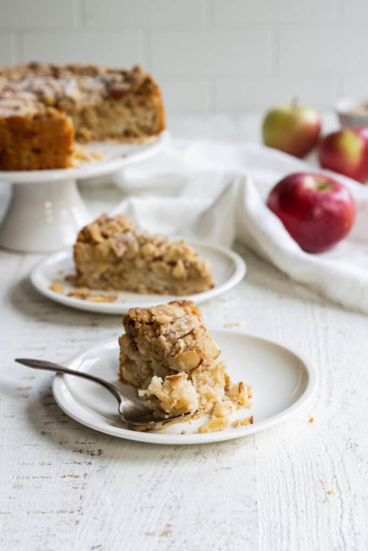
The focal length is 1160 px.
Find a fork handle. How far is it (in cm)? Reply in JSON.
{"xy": [70, 372], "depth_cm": 77.9}
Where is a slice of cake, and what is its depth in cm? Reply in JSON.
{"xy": [137, 260], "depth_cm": 95.8}
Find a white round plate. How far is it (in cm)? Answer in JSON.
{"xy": [242, 362], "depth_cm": 81.7}
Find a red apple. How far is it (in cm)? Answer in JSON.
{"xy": [313, 210], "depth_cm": 105.5}
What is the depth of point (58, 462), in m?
0.73
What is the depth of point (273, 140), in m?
1.36
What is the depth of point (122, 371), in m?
0.80
